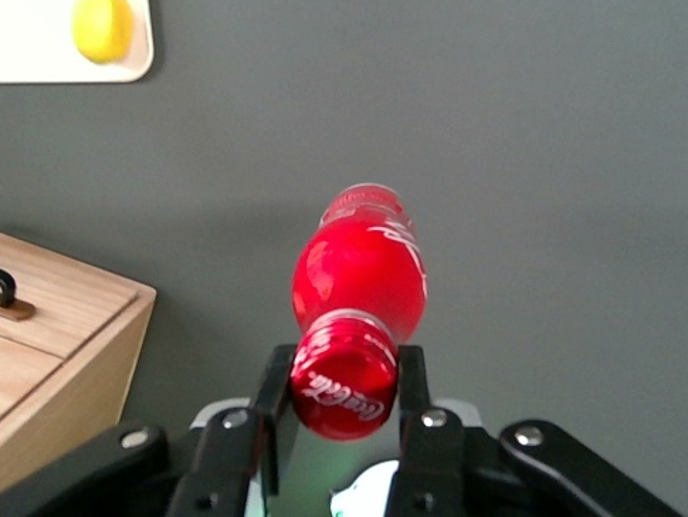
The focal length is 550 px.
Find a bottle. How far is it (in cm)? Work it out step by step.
Position in the image: (361, 271)
Opposite edges: (293, 310), (421, 312)
Size in the image = sqrt((421 - 293)**2 + (312 - 310)**2) = 128 px
Physical size ~ 4.3 cm
Depth = focal length * physical size / size in the image = 550 * 4.3 / 128 = 18.5 cm
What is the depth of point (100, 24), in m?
0.525
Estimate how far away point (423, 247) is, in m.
0.624
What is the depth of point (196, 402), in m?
0.676
